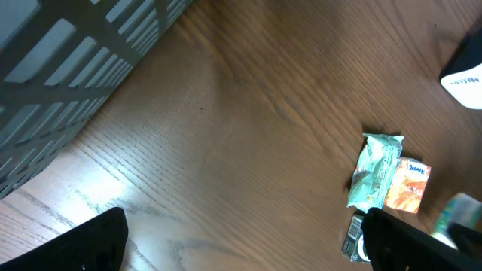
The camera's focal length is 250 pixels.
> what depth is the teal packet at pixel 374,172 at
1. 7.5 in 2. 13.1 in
2
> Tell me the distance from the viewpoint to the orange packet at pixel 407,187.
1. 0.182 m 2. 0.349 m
2
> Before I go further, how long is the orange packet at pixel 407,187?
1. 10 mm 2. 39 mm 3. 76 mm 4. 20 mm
3
